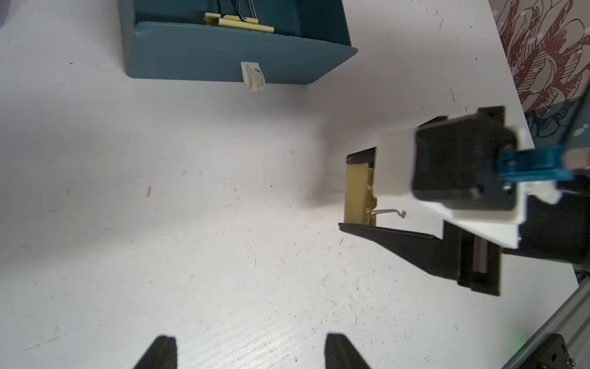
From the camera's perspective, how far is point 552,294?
544 mm

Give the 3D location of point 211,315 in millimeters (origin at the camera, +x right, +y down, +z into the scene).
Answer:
(-65, 93, 224)

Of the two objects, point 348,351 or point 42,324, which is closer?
point 348,351

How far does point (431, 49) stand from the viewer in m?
0.47

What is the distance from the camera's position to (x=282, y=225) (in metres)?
0.27

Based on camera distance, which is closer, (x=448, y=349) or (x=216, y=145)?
(x=216, y=145)

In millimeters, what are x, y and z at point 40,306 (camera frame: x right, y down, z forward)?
(-155, 70, 165)

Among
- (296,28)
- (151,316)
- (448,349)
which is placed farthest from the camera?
(448,349)

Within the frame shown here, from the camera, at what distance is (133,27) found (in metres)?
0.17

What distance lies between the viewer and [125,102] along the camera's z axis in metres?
0.21

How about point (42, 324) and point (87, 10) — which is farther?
point (87, 10)

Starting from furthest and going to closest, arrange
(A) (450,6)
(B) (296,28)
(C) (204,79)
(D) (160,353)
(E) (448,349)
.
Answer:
(A) (450,6) > (E) (448,349) > (B) (296,28) > (C) (204,79) > (D) (160,353)

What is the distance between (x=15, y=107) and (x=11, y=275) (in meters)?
0.10

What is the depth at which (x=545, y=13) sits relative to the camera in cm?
62.8

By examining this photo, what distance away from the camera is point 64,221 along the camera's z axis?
178 mm

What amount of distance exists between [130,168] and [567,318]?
2.251ft

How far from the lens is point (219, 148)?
0.821 feet

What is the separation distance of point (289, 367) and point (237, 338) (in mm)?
54

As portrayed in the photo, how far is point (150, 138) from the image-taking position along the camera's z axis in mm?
218

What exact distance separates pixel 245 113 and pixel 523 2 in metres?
0.67

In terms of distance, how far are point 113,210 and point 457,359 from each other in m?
0.40

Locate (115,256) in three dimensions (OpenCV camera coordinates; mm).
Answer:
(-124, 46, 192)

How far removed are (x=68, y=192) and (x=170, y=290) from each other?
0.09 metres
